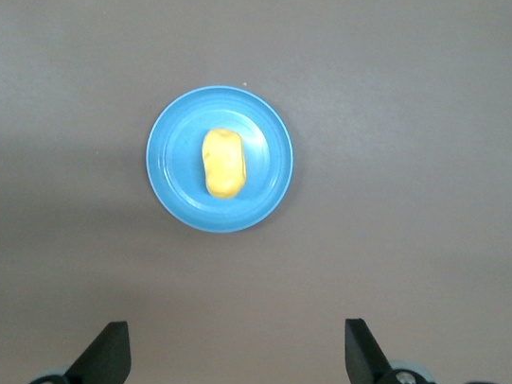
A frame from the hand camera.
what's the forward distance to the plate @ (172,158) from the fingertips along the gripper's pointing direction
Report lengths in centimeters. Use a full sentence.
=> The fingertips would come level with the plate @ (172,158) after a forward move of 35.3 centimeters.
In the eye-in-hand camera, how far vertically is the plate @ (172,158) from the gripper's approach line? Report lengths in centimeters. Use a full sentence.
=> Seen from the wrist camera, the plate @ (172,158) sits off the gripper axis vertically, at 6.8 centimeters up.
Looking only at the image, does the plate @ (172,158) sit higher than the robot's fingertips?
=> Yes.
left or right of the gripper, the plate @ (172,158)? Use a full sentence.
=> For alignment with the plate @ (172,158), the direction of travel is left.
